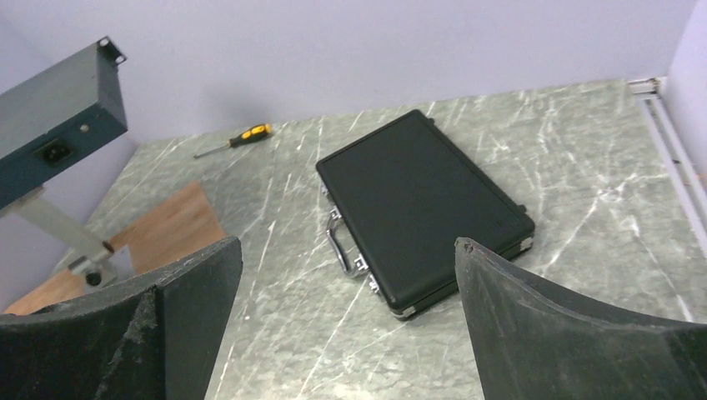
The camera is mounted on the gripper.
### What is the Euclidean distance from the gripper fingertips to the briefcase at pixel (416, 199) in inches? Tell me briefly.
The separation between the fingertips and the briefcase at pixel (416, 199) measures 14.6 inches.

